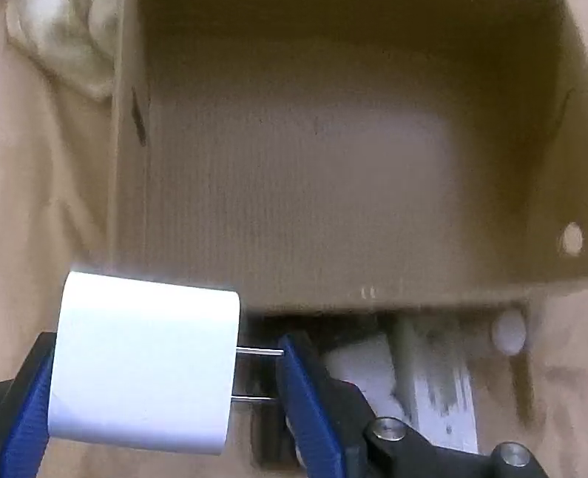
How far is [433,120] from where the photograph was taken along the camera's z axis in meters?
0.31

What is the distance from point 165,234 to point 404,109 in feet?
0.61

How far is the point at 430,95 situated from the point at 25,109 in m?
0.29

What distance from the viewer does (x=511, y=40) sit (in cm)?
29.3

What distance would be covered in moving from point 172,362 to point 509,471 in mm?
75

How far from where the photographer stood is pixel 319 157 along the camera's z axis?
286 mm

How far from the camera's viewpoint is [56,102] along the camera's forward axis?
274 mm

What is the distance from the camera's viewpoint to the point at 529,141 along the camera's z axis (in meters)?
0.30

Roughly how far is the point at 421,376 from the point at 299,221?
0.379ft

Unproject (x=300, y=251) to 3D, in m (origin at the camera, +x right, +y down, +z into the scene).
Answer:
(0.004, 0.007, 0.269)

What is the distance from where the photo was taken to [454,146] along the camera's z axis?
31.1 centimetres

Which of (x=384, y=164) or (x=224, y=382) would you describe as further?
(x=384, y=164)

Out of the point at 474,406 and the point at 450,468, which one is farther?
the point at 474,406

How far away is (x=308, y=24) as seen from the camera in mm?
278

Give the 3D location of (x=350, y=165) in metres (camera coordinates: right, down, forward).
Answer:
(0.037, -0.046, 0.290)

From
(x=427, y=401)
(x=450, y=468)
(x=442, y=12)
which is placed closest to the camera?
(x=450, y=468)

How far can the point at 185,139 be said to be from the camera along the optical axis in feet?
0.88

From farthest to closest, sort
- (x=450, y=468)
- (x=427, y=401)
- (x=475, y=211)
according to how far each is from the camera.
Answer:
(x=475, y=211)
(x=427, y=401)
(x=450, y=468)

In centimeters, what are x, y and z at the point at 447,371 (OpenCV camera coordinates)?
(9.3, 7.6, 25.0)

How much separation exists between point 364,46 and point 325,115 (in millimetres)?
68

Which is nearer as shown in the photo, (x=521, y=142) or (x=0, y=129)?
(x=0, y=129)

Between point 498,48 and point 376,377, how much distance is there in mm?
252

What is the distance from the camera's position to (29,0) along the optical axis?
27.3 centimetres
